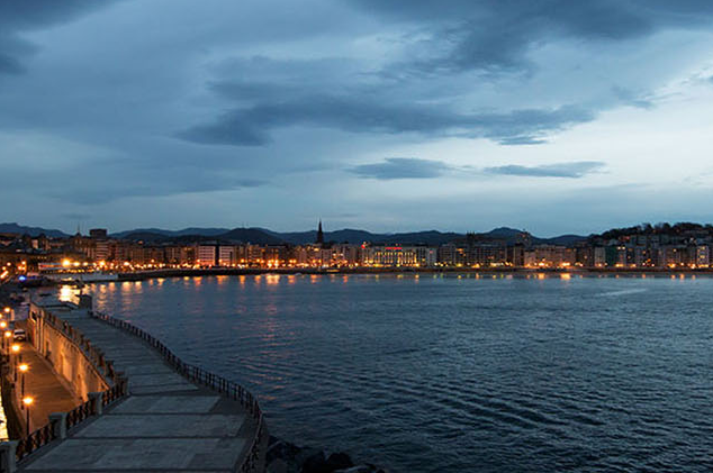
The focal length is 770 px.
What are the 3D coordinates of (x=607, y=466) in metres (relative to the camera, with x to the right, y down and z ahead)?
(10.03, 9.07, 30.97)

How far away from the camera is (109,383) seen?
99.8 feet

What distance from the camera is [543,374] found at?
2063 inches

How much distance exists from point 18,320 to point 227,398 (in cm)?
6136

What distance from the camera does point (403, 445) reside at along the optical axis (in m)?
34.7

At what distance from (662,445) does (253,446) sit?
2207cm

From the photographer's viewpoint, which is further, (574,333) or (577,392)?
(574,333)

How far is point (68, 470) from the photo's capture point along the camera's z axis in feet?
62.9

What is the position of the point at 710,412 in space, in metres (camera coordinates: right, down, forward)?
(18.59, 9.18, 40.45)

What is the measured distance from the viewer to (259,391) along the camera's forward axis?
1869 inches

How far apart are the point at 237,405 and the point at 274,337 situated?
165ft

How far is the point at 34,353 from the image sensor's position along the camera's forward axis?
56677 mm

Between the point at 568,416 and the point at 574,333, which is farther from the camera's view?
the point at 574,333

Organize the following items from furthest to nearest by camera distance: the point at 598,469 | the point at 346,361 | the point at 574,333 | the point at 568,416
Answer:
the point at 574,333 → the point at 346,361 → the point at 568,416 → the point at 598,469

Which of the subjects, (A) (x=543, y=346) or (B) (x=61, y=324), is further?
(A) (x=543, y=346)

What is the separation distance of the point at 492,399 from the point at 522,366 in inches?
499

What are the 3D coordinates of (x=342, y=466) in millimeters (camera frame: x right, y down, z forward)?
(-435, 8396, 29057)

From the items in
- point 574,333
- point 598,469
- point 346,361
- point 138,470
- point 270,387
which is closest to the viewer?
point 138,470

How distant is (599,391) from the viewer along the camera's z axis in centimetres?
4637

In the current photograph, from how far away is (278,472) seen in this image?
27.6m

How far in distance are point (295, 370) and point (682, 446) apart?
28.4 m

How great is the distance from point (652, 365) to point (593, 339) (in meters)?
15.8

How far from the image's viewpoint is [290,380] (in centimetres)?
5126
